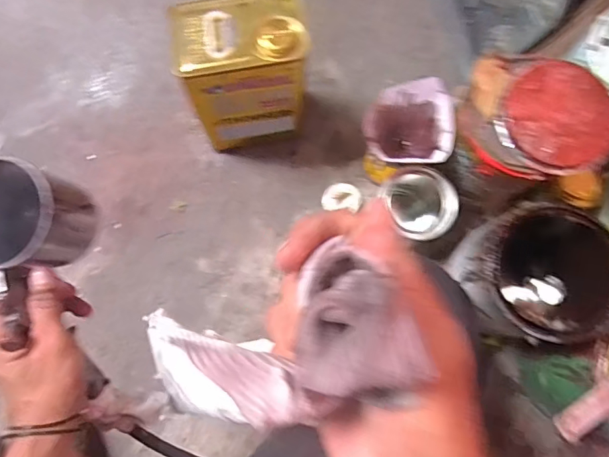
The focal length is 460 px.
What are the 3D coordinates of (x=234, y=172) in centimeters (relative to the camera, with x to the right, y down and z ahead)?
(-11.9, -9.6, 77.1)

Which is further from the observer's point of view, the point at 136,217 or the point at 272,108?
the point at 136,217

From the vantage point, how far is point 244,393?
0.193 meters

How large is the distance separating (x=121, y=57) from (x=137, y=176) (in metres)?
0.214

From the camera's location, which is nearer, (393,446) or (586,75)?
(393,446)

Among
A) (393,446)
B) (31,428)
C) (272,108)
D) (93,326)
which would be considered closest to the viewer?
(393,446)

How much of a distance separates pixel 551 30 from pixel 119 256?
78.0 centimetres

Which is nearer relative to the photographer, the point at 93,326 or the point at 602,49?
the point at 602,49

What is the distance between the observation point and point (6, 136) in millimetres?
742

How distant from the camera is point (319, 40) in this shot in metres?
0.789

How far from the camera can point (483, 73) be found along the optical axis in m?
0.585

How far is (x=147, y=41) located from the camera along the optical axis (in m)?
0.782

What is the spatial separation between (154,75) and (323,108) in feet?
0.977

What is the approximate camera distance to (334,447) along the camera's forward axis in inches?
9.11

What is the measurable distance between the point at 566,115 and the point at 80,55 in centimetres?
75.1

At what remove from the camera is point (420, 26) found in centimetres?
77.8

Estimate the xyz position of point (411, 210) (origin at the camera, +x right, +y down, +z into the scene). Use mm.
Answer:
(174, -30, 756)

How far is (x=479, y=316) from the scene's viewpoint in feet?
1.955

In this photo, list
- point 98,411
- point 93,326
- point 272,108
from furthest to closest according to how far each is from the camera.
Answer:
point 93,326 → point 272,108 → point 98,411

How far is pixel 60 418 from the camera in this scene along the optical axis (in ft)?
1.186

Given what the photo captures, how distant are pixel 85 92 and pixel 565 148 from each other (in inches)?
28.67

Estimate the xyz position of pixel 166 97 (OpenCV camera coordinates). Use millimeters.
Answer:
(-239, -226, 773)

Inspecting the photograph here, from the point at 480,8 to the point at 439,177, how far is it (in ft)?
1.204
